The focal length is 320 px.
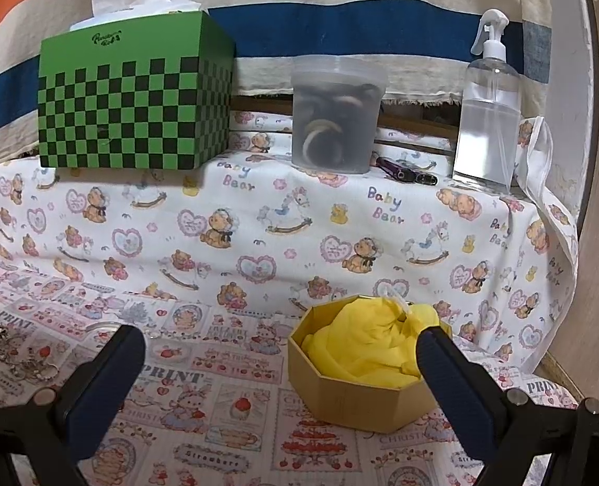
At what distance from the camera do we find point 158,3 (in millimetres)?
228

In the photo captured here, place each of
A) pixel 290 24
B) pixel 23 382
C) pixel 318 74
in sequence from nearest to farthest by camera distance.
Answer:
pixel 23 382 < pixel 318 74 < pixel 290 24

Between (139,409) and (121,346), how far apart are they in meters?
0.138

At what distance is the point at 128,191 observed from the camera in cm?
26.7

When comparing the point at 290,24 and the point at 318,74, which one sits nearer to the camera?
the point at 318,74

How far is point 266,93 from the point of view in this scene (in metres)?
0.337

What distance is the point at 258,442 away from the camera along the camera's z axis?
0.172 m

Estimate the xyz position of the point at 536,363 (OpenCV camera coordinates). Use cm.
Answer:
(29.6, 15.0, 29.7)

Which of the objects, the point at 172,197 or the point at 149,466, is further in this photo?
the point at 172,197

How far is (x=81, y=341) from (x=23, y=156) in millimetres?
253

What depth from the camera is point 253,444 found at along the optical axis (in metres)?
0.170

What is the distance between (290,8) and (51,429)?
0.387 metres

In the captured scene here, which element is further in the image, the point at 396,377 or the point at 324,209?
the point at 324,209

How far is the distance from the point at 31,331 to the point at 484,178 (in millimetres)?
486

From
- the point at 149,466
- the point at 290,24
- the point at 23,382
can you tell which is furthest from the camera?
the point at 290,24

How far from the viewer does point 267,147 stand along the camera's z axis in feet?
1.179

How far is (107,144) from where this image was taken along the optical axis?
231 millimetres

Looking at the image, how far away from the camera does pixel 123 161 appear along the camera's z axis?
0.238 metres

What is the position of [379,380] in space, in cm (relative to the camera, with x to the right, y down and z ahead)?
(5.6, 9.5, 20.3)

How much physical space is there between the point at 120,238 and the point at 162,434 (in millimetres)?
197

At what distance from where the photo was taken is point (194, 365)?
0.230m

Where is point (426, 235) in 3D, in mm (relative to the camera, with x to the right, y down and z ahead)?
(114, -6, 272)

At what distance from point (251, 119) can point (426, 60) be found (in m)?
0.209
